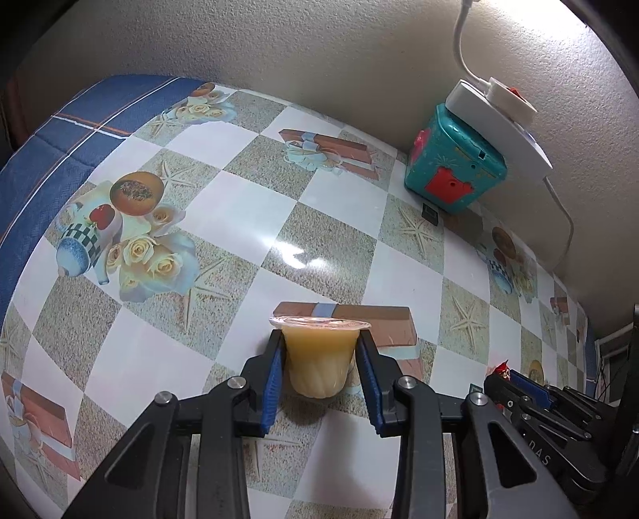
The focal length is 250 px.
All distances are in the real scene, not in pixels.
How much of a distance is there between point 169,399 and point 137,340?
66 mm

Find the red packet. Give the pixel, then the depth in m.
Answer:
(501, 368), 0.151 m

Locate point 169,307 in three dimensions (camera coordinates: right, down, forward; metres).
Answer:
(-0.084, 0.019, 0.118)

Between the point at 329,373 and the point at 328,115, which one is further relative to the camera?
the point at 328,115

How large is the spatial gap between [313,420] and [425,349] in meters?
0.090

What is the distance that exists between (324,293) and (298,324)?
0.158 feet

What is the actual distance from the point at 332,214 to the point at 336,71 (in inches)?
6.84

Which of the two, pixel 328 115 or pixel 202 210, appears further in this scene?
pixel 328 115

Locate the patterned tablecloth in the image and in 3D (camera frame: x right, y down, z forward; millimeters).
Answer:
[247, 208], at (-49, -45, 160)

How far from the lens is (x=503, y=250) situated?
0.243m

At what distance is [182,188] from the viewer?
151 millimetres

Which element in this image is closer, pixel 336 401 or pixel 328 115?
pixel 336 401

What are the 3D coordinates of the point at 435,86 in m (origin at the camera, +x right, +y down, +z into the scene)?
(0.120, -0.193, 0.175)

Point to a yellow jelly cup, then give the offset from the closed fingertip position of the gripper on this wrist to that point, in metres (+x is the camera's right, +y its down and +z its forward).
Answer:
(320,355), offset (0.001, 0.001, -0.028)

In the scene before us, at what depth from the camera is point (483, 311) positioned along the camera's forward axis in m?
0.187

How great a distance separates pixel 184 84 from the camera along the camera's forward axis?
0.211 m

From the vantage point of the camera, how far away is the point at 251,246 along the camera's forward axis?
0.149 metres

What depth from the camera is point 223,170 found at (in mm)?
168

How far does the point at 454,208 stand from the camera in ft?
0.723

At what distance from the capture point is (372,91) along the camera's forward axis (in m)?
0.206
